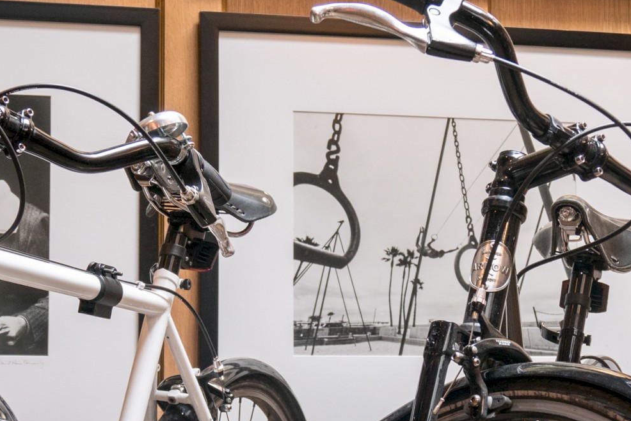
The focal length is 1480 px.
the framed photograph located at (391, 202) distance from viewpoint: 2.17 m
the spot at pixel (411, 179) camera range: 2.18 m
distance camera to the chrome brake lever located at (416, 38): 1.32 m
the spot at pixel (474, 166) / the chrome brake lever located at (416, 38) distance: 0.89 m
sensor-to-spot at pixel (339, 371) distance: 2.14 m
